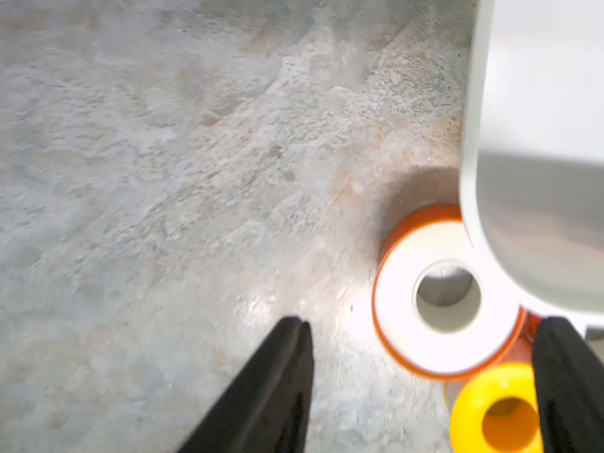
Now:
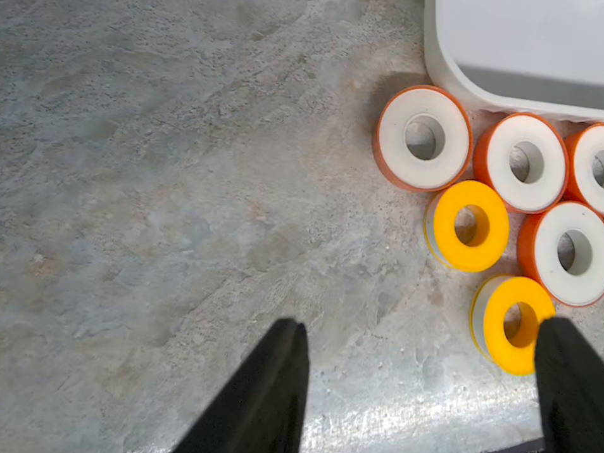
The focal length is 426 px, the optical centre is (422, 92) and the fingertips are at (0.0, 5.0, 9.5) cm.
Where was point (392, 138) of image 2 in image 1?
[396, 303]
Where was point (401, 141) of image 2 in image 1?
[411, 301]
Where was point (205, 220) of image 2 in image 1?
[157, 368]
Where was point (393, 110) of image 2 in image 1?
[401, 256]
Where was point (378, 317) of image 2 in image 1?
out of view
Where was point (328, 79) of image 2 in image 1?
[314, 181]
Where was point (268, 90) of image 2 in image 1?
[228, 200]
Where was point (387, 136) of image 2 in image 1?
[388, 300]
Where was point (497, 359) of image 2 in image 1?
out of view
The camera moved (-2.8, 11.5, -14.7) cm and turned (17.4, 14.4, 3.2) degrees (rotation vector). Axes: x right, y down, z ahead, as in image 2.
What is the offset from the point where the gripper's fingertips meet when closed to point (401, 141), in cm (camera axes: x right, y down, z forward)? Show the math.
Match in image 1: (411, 301)
Lens distortion: small
With the camera's turn undone = (411, 301) rotated by (-17.4, -14.4, -3.2) degrees = (303, 516)
Parallax in y = 516 - 141 = 375 px
Pixels from centre = 516 - 92 = 424 px
Depth = (focal length × move down - pixels from centre × move ahead) / parallax = (426 × 11.5 - 424 × (-14.7)) / 375 = (4899 - (-6232.8)) / 375 = 11131.8 / 375 = 29.7 cm
Right of the camera ≈ -1.4 cm
Down from the camera ≈ 3.2 cm
Offset = (right, down, depth) - fingertips = (-1.4, 3.2, 29.7) - (0.0, 5.0, 9.5) = (-1.4, -1.8, 20.2) cm
Would the fingertips close on that exact spot? no
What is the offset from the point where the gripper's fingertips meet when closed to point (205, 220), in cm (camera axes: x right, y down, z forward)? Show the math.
Match in image 1: (157, 368)
Lens distortion: small
With the camera's turn undone = (157, 368) rotated by (-17.4, -14.4, -3.2) degrees = (-151, 777)
Parallax in y = 777 - 220 = 557 px
Pixels from centre = 777 - 92 = 685 px
Depth = (focal length × move down - pixels from centre × move ahead) / parallax = (426 × 11.5 - 685 × (-14.7)) / 557 = (4899 - (-10069.5)) / 557 = 14968.5 / 557 = 26.9 cm
Right of the camera ≈ -13.7 cm
Down from the camera ≈ 7.6 cm
Offset = (right, down, depth) - fingertips = (-13.7, 7.6, 26.9) - (0.0, 5.0, 9.5) = (-13.7, 2.6, 17.4) cm
Would the fingertips close on that exact spot? no
